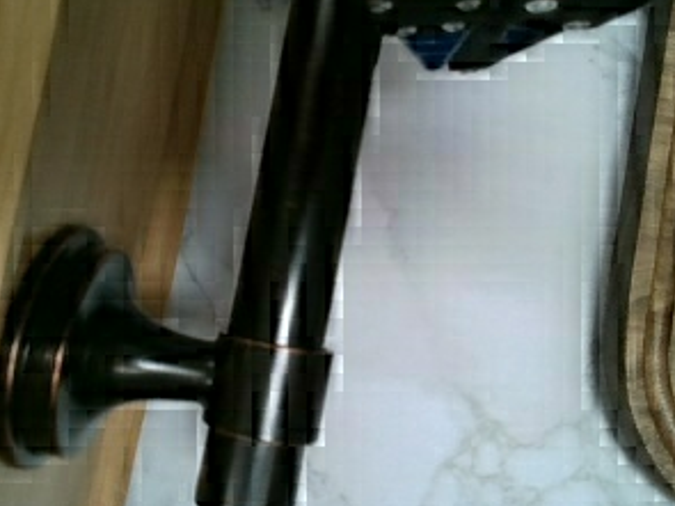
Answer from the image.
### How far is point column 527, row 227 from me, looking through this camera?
23.7 centimetres

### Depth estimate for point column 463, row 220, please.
23.6 centimetres

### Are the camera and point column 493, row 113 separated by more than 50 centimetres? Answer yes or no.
no

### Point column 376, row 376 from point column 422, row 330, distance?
2.1 centimetres

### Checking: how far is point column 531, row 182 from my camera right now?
23.8 centimetres

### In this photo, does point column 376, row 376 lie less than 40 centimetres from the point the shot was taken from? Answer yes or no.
yes

